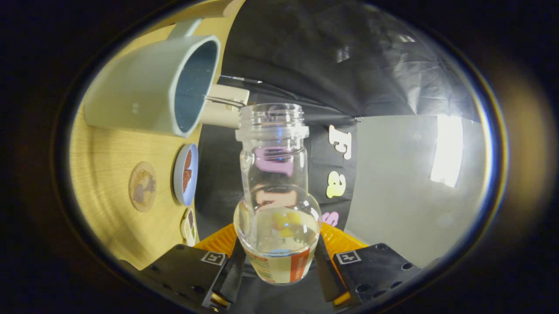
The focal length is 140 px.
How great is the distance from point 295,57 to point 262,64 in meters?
0.203

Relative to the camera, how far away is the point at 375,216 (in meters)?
1.356

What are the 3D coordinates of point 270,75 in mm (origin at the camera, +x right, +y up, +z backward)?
(-83, 663, -788)

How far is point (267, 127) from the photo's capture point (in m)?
0.078

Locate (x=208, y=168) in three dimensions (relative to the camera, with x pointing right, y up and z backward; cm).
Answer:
(-41.4, -4.0, -73.4)

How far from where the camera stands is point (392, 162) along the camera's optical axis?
126.0 cm

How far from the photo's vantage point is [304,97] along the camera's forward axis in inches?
44.81

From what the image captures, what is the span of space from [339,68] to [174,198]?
3.290 feet

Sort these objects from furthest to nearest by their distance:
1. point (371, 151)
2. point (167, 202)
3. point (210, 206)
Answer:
point (371, 151), point (210, 206), point (167, 202)

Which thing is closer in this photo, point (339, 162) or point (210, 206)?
point (210, 206)

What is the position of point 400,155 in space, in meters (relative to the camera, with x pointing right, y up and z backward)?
(1.298, 0.093, -1.186)

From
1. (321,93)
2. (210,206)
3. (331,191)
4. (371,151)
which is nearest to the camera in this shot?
(210,206)

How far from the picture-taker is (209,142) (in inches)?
29.45

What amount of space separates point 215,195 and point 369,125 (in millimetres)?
1809

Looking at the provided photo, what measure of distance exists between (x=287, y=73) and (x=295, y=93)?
1.091 feet

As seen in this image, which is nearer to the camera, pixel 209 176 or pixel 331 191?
pixel 209 176

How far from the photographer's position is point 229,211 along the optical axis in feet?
2.455

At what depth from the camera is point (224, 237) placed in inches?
3.82

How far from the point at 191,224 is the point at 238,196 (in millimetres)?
409

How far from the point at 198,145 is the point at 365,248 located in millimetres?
861

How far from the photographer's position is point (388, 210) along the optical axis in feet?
4.050

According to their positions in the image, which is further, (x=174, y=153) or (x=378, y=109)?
(x=378, y=109)

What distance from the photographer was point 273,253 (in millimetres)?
81
